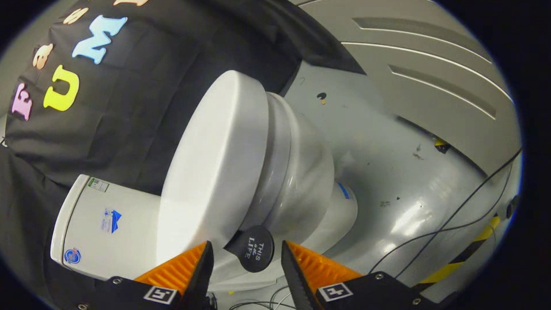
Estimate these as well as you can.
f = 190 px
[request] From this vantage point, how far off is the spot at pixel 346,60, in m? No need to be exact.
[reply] The depth is 0.79 meters.
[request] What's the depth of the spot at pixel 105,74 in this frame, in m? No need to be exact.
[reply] Approximately 0.59 meters.
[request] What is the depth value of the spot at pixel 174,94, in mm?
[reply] 801 millimeters, roughly.
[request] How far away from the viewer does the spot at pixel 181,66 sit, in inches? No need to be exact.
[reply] Estimated at 30 inches.
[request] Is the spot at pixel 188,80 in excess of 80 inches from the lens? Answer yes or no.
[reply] no
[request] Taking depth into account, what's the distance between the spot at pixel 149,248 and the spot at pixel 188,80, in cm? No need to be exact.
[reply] Straight line: 85 centimeters.
